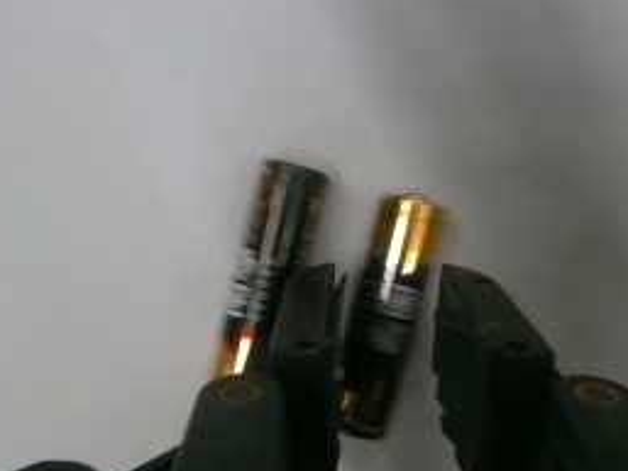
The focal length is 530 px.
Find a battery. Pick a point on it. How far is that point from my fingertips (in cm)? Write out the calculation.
Where the fingertips would meet: pixel (375, 313), depth ≈ 11.2 cm
Battery: pixel (289, 191), depth ≈ 10.3 cm
Ahead = object depth - fingertip depth = 10.3 - 11.2 = -0.9 cm
Right of the fingertips ≈ -1.7 cm
Down from the fingertips ≈ -2.4 cm
Total distance = sqrt(ahead^2 + right^2 + down^2) = sqrt((-0.9)^2 + (-1.7)^2 + (-2.4)^2) = 3.1 cm
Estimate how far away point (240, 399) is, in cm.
6.9
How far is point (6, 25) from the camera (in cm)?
11.2
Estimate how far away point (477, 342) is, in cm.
7.6
